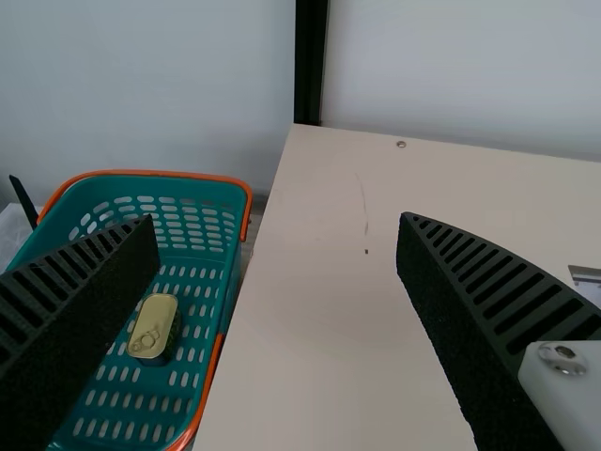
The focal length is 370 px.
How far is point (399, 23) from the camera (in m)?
0.472
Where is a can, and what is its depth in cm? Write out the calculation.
Position in the image: (151, 343)
Opposite edges: (145, 365), (164, 294)
Size in pixels = sqrt((164 - 145)^2 + (365 - 294)^2) = 73 px
True size ≈ 10.4 cm
Depth = focal length * true size / size in pixels = 370 * 10.4 / 73 = 52.7 cm
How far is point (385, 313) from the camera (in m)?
0.375
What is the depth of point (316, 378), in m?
0.334
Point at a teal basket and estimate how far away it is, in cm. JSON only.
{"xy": [132, 406], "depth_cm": 51.6}
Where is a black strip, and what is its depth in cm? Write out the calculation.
Position in the image: (305, 23)
Opposite edges: (295, 62), (323, 62)
Size in pixels = 323 - 295 = 28 px
True size ≈ 3.8 cm
Depth = focal length * true size / size in pixels = 370 * 3.8 / 28 = 50.2 cm
